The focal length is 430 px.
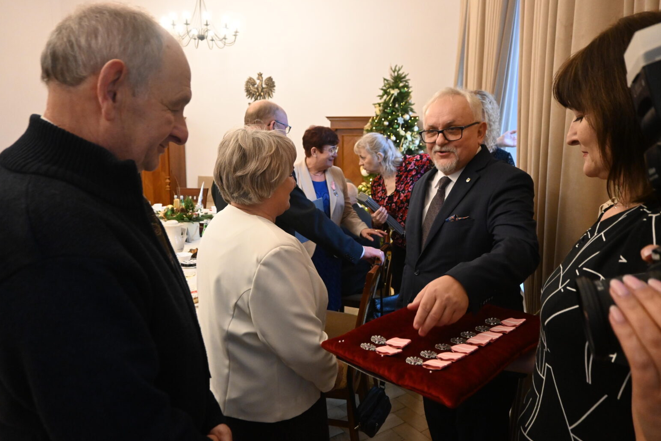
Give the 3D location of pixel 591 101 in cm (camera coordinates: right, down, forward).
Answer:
(59, -27, 98)

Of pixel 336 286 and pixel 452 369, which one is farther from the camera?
pixel 336 286

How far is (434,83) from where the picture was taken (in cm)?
759

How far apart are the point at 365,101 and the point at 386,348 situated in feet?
24.4

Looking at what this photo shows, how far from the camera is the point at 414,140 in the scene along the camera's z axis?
6.44m

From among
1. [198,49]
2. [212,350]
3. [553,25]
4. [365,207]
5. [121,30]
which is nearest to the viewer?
[121,30]

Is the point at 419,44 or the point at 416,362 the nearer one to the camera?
the point at 416,362

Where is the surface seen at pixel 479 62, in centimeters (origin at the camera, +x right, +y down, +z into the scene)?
(152, -162, 446)

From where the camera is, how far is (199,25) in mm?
9288

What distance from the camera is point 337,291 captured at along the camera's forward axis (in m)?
3.20

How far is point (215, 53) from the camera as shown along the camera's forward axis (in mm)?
9145

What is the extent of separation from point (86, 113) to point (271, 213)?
890mm

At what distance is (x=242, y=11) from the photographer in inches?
346

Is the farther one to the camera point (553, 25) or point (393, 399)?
point (393, 399)

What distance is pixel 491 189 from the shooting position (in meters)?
1.81

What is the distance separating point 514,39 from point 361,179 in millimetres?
4153

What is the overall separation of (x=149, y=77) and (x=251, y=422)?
1242 millimetres

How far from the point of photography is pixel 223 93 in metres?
9.20

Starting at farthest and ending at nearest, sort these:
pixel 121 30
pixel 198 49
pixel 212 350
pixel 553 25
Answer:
pixel 198 49 > pixel 553 25 > pixel 212 350 > pixel 121 30

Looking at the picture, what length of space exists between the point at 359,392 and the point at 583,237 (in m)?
1.90

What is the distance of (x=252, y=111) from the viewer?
2962 millimetres

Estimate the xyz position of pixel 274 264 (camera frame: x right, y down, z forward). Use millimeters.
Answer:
(-181, 142, 1402)

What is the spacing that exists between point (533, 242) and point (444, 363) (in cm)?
70
